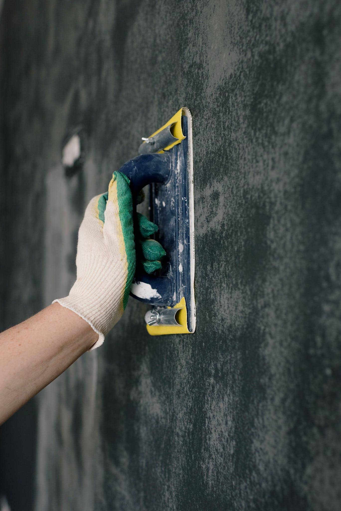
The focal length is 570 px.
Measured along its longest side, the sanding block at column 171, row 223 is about 0.217 m.
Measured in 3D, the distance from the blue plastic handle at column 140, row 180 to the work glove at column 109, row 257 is 0.095 m.
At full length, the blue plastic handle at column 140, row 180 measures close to 0.153 m.
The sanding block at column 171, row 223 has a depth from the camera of 0.604 m.
